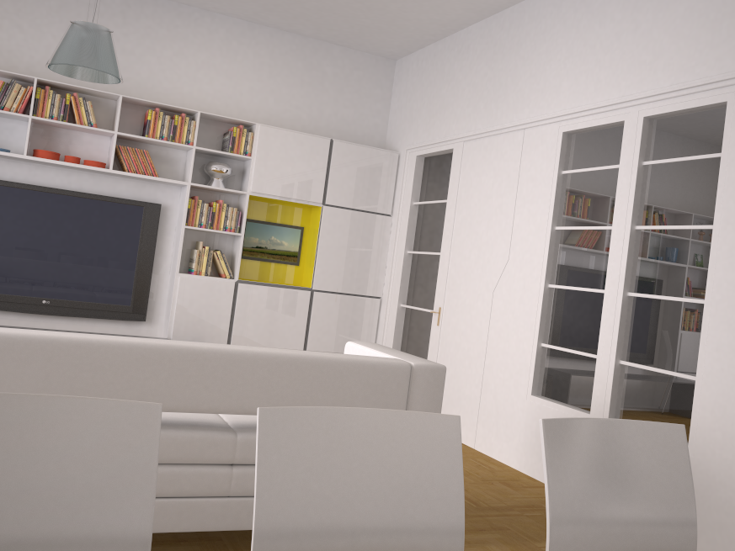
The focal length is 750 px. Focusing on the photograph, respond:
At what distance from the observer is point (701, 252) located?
4.02 meters

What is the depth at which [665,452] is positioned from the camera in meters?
1.95

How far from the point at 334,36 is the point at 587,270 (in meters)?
3.80

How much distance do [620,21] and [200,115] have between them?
3787mm

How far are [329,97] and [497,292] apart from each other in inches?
120

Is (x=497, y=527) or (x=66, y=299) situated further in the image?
(x=66, y=299)

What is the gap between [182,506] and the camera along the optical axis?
2959mm

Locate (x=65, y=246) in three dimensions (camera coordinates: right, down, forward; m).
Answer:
(-2.60, -0.25, 6.47)

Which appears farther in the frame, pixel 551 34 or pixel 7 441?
pixel 551 34

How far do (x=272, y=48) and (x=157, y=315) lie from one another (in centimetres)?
280

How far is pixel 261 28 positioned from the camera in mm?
7226

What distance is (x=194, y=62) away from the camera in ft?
22.9

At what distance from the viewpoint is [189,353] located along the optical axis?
293 centimetres

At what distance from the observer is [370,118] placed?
7749 millimetres

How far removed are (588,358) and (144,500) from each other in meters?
3.82

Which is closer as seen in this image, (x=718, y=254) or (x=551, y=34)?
(x=718, y=254)

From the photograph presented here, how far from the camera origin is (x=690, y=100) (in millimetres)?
4141

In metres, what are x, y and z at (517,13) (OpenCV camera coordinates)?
(1.19, -2.08, 5.84)

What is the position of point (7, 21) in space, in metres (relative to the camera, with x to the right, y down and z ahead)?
(-3.05, -2.16, 6.34)

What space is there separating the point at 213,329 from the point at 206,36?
9.04 feet

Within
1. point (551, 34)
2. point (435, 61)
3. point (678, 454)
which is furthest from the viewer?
point (435, 61)

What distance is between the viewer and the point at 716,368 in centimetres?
381

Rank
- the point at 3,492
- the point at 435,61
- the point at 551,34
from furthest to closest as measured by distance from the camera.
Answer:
1. the point at 435,61
2. the point at 551,34
3. the point at 3,492
